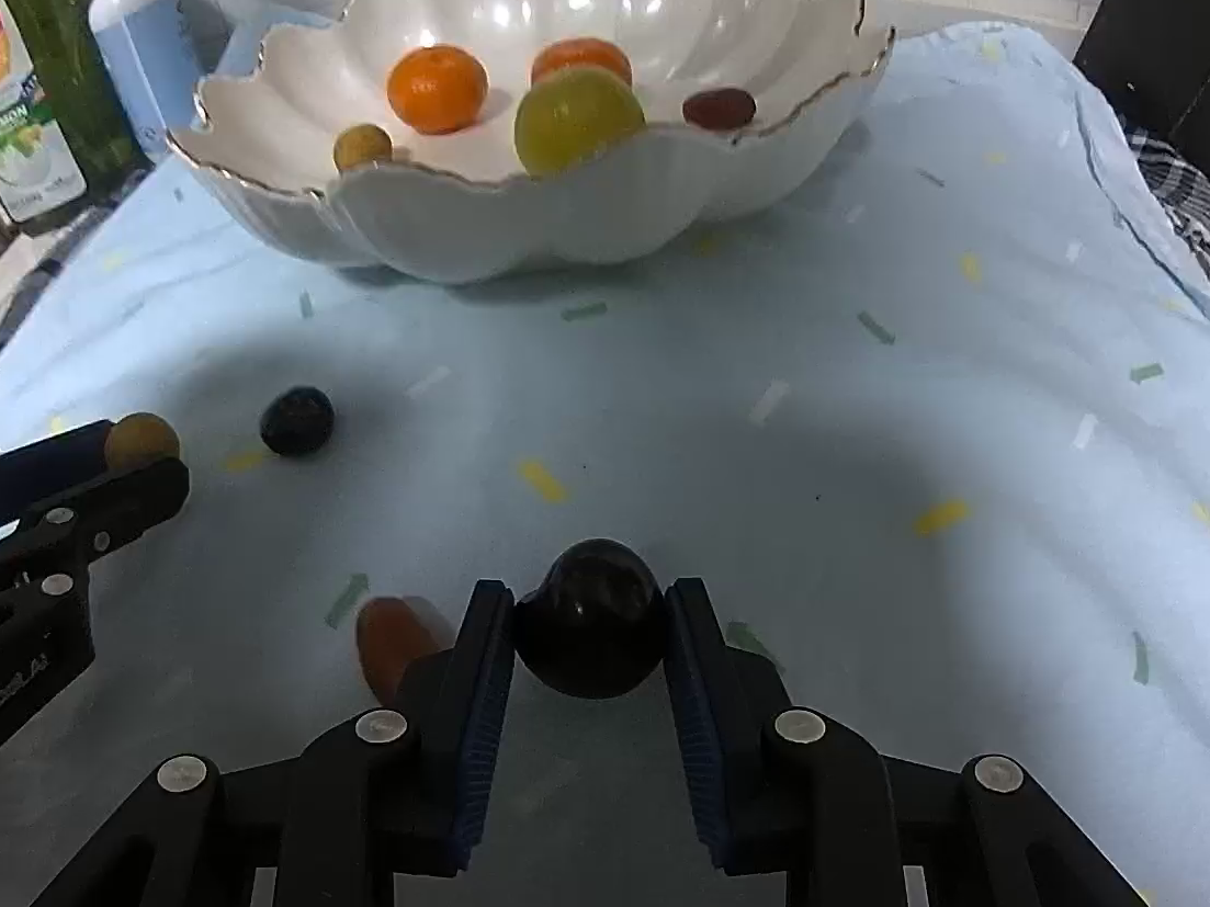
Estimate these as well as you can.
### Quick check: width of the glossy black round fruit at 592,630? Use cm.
2.6 centimeters.

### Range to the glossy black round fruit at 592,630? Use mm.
110 millimeters.

